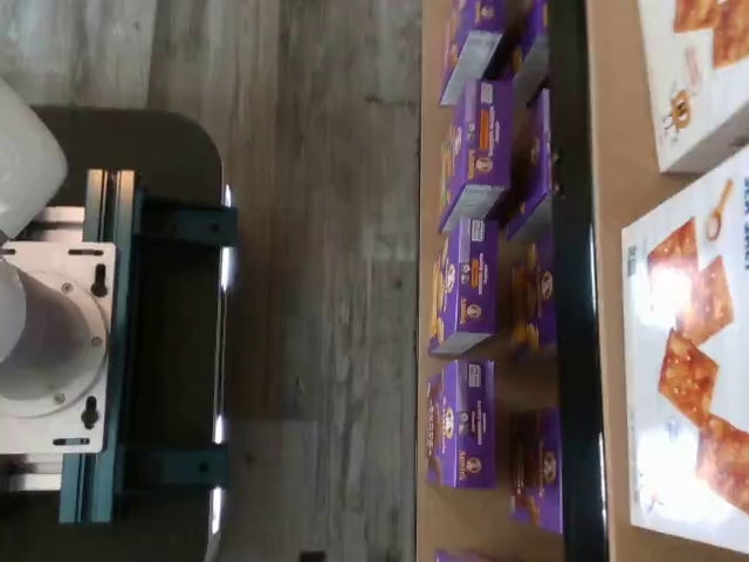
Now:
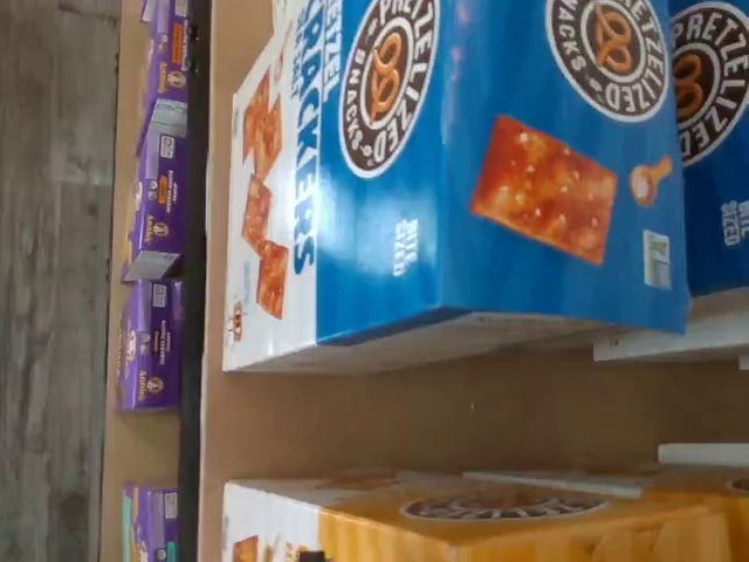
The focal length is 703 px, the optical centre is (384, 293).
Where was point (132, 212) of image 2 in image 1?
[441, 291]
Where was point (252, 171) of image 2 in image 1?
[673, 327]
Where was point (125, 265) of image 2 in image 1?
[435, 339]
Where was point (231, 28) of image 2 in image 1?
[615, 159]
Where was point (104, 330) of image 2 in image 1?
[410, 397]
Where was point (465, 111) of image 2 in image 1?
out of view
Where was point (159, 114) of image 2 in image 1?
[467, 196]
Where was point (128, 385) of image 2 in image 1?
[446, 461]
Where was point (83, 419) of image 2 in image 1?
[394, 482]
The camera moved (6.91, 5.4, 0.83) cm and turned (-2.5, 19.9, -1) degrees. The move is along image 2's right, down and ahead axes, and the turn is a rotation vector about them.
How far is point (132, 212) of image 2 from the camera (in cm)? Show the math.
In image 1: (441, 291)
Lens distortion: small
With the camera's turn undone = (441, 291) rotated by (2.5, -19.9, 1) degrees = (192, 258)
Parallax in x = 192 - 132 = 60 px
Pixels from centre = 192 - 384 = -192 px
Depth = (focal length * move right - pixels from centre * move ahead) / parallax = (703 * 6.91 - (-192) * 0.83) / 60 = (4857.73 - (-159.36)) / 60 = 5017.09 / 60 = 83.6 cm
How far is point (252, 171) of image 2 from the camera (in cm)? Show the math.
In image 1: (673, 327)
Lens distortion: small
With the camera's turn undone = (673, 327) rotated by (2.5, -19.9, 1) degrees = (414, 297)
Parallax in x = 414 - 252 = 162 px
Pixels from centre = 414 - 384 = 30 px
Depth = (focal length * move right - pixels from centre * move ahead) / parallax = (703 * 6.91 - 30 * 0.83) / 162 = (4857.73 - 24.9) / 162 = 4832.83 / 162 = 29.8 cm
